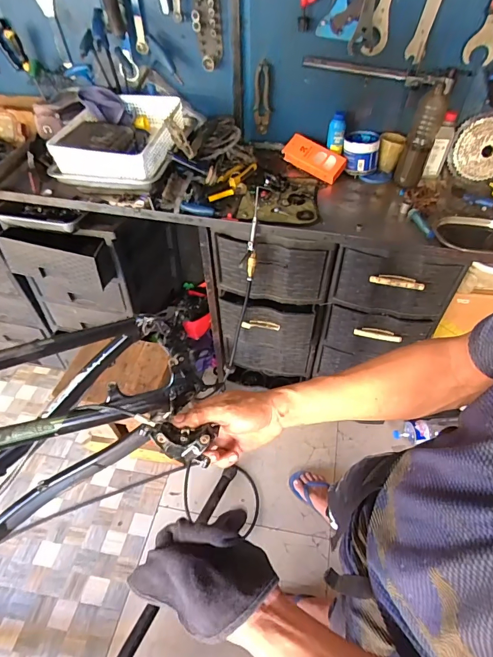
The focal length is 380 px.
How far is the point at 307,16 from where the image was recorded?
934 mm

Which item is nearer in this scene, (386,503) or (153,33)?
(386,503)

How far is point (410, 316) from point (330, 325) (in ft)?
0.77

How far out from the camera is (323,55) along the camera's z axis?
37.72 inches

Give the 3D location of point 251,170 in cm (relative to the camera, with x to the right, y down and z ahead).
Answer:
(1.9, -45.0, 109.3)

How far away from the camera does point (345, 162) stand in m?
1.07

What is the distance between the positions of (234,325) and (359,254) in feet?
1.48

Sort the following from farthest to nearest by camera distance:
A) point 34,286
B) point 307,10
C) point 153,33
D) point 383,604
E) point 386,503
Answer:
point 34,286 > point 153,33 > point 307,10 > point 386,503 > point 383,604

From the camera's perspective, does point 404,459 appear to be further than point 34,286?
No

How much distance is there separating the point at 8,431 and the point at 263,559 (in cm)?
31.0

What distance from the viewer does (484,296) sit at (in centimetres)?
100.8

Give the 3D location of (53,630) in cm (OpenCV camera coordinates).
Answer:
(-53.3, 84.4, 111.0)

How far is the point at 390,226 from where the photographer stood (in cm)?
96.4

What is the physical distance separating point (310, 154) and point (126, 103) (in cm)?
53.5

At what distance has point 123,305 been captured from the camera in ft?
4.33

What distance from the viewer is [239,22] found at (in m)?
0.97

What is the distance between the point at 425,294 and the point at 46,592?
4.554 ft

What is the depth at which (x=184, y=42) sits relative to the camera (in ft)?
3.38

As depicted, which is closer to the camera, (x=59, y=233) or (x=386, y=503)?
(x=386, y=503)

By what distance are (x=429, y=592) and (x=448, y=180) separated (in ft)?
3.56

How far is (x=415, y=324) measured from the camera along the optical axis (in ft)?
3.50

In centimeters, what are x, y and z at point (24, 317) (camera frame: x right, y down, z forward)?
(-79.2, -4.0, 143.8)

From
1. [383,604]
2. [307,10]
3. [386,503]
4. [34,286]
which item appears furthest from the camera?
[34,286]
